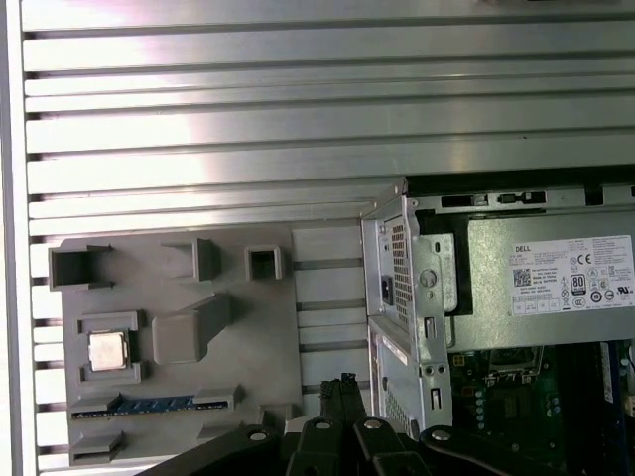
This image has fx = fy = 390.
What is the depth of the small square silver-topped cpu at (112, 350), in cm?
34.0
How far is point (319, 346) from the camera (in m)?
0.380
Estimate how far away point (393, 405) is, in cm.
27.9
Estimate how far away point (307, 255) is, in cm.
38.3
